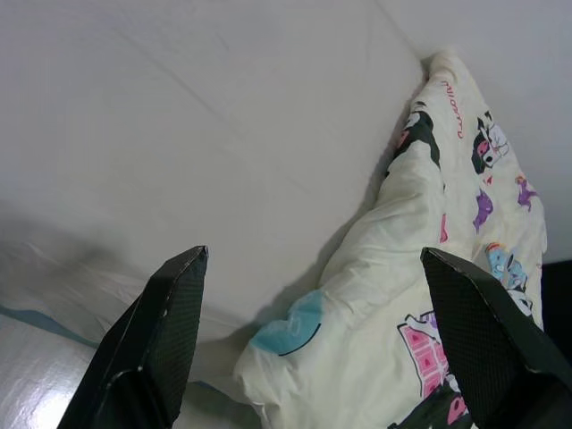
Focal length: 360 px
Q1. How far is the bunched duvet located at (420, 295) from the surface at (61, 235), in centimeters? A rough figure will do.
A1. It's about 40 centimeters.

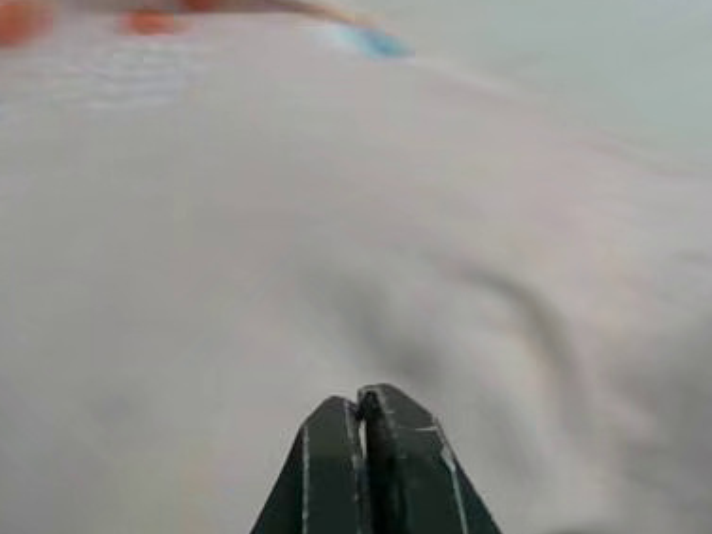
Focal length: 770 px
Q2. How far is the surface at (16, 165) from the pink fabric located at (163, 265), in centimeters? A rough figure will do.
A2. It's about 8 centimeters.

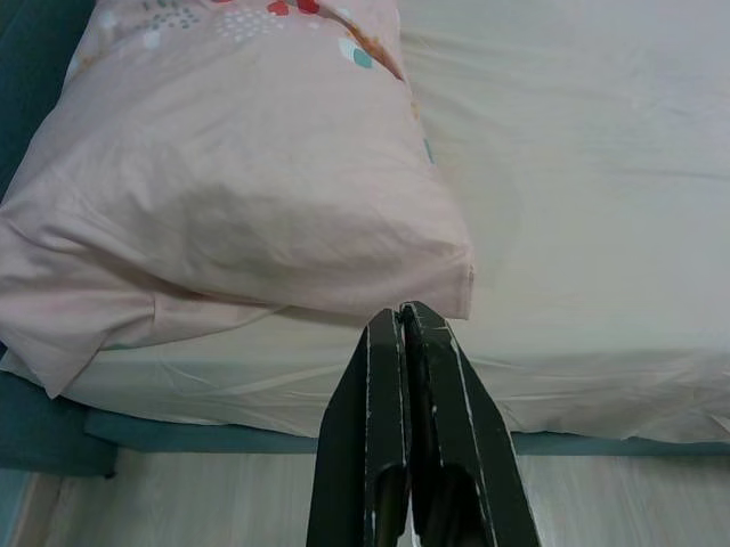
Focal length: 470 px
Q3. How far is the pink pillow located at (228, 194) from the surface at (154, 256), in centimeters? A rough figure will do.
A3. It's about 8 centimeters.

